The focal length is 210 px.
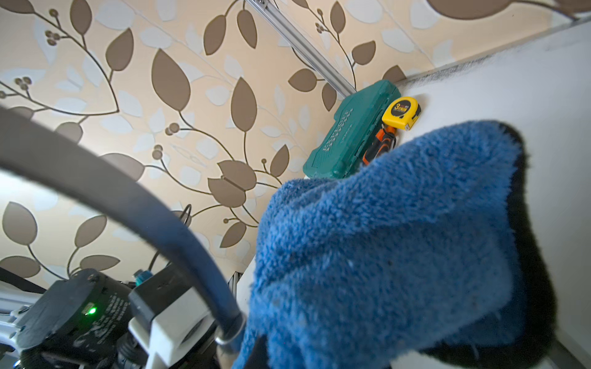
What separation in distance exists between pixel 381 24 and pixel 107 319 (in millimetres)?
587

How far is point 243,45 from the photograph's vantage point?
0.64 metres

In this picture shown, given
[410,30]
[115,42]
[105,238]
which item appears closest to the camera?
[410,30]

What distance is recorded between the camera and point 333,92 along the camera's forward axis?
72.4cm

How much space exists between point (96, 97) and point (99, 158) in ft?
2.44

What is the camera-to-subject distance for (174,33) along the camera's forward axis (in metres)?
0.59

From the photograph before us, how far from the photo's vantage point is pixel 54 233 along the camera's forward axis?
0.61 meters

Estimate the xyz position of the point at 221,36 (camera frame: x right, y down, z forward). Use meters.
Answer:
(-0.235, -0.403, 0.617)

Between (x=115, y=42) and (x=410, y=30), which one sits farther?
(x=115, y=42)

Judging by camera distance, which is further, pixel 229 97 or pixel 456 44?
pixel 229 97

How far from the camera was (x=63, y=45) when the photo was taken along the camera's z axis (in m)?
0.54

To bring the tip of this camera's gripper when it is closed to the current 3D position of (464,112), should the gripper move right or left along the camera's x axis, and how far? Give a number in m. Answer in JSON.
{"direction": "right", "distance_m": 0.238}

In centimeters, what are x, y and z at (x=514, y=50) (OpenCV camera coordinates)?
(30.1, -17.0, 28.9)

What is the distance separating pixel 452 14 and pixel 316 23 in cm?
32.6

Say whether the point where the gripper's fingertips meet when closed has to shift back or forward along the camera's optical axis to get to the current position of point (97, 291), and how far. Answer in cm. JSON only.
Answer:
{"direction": "forward", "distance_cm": 9.1}

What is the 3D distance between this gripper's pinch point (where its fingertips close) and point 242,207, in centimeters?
66.5

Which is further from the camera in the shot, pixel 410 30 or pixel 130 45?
pixel 130 45

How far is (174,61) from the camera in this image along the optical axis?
1.971 ft

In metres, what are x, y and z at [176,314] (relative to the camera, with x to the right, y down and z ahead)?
(-0.081, 0.082, 0.136)

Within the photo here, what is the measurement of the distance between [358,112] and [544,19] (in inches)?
10.56

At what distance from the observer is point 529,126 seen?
0.22 metres

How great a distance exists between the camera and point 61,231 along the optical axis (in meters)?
0.61

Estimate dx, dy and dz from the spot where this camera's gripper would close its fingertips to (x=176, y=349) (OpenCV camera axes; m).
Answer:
(-0.080, 0.050, 0.037)

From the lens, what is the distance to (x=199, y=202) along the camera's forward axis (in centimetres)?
69.0

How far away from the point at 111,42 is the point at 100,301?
2.206 feet

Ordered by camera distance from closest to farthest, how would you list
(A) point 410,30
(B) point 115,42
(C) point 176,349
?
(C) point 176,349, (A) point 410,30, (B) point 115,42
